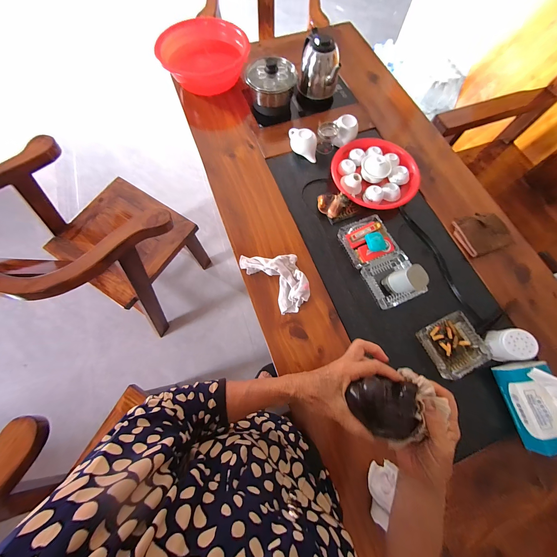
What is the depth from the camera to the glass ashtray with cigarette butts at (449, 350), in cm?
56.6
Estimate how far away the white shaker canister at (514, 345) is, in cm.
54.0
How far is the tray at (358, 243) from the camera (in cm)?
64.2
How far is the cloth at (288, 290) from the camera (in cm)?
60.5
